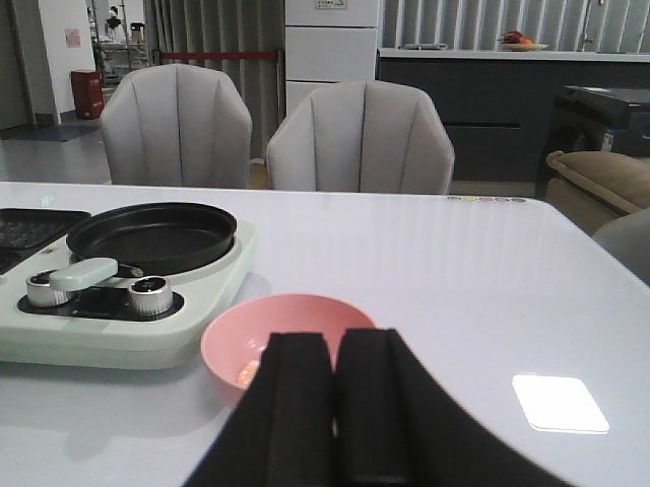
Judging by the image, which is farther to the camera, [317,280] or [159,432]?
[317,280]

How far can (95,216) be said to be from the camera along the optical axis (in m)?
0.543

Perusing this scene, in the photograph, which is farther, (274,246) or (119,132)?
(119,132)

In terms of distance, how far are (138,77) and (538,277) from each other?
5.004 ft

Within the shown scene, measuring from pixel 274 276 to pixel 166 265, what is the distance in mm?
167

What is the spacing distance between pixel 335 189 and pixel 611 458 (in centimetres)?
107.2

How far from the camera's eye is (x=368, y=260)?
2.111ft

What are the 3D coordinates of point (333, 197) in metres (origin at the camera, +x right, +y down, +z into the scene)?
(0.020, -0.062, 0.891)

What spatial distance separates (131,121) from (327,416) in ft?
5.804

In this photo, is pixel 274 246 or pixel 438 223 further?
pixel 438 223

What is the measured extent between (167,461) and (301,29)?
3.123 meters

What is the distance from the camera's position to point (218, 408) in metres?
0.385

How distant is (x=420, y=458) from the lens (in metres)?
0.073

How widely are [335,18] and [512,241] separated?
2703 mm

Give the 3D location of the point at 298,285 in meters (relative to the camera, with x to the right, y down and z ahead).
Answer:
(-0.028, 0.062, 0.573)

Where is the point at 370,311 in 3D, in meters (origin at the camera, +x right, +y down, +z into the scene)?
(0.050, 0.084, 0.522)

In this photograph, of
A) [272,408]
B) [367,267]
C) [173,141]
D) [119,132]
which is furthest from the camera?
[173,141]

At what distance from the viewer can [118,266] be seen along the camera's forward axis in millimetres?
446

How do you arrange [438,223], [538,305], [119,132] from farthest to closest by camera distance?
1. [119,132]
2. [438,223]
3. [538,305]

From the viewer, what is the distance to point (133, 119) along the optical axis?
1691 millimetres

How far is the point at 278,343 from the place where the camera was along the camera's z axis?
107mm

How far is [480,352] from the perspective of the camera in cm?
46.0

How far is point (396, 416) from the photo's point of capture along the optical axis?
85 mm
